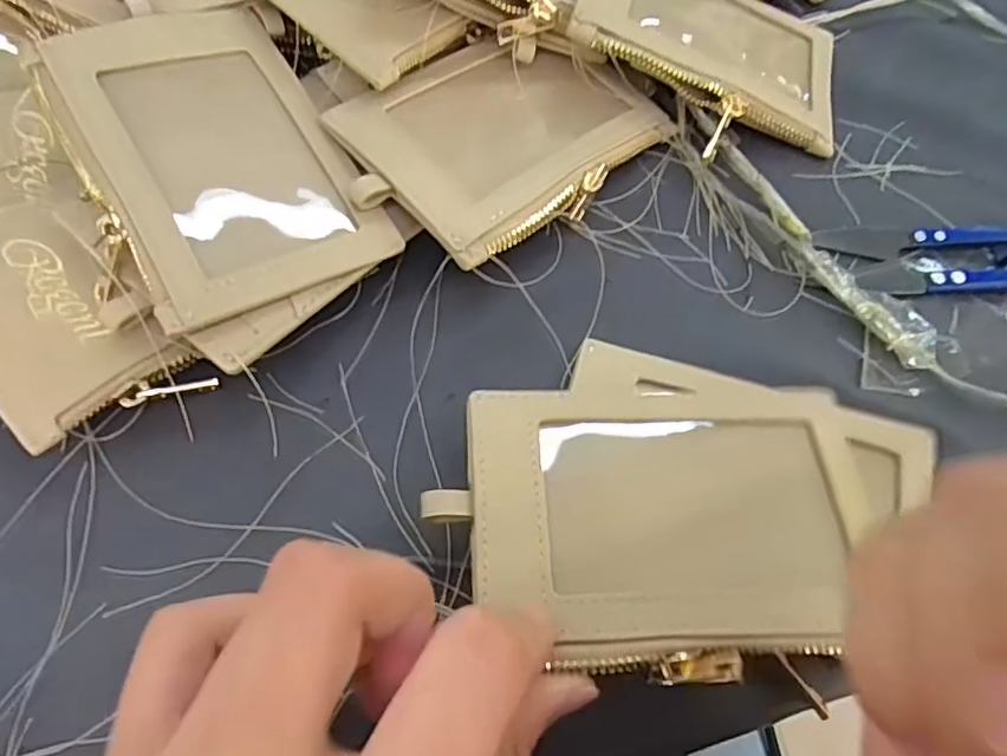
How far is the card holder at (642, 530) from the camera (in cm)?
17.4
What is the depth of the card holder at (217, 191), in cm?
20.5
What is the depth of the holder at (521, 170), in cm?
23.1
